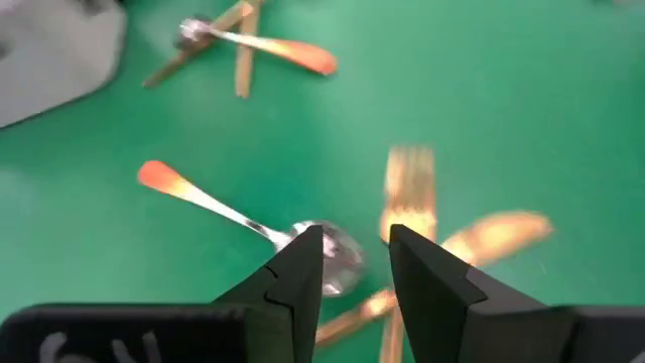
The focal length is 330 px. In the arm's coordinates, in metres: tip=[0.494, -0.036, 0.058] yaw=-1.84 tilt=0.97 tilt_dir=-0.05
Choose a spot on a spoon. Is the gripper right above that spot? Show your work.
Spoon: at (303, 53)
Going straight down, the gripper lands at: (383, 280)
Offset right in the picture: about -0.040 m
Offset up in the picture: about 0.161 m
Picture right, in the arm's axes = (cos(yaw), sin(yaw)) = (cos(-1.84), sin(-1.84)) = (-0.266, -0.964)
Picture up, in the arm's axes = (-sin(yaw), cos(yaw)) = (0.964, -0.266)
Move = offset right * picture right + offset up * picture up = -0.040 * (-0.266, -0.964) + 0.161 * (0.964, -0.266) = (0.166, -0.004) m
New position = tip + move = (0.494, -0.036) + (0.166, -0.004) = (0.660, -0.040) m
Distance to move = sqrt(0.166^2 + (-0.004)^2) = 0.166 m
Lined up (within 0.02 m)? 0.166 >= 0.02, so no
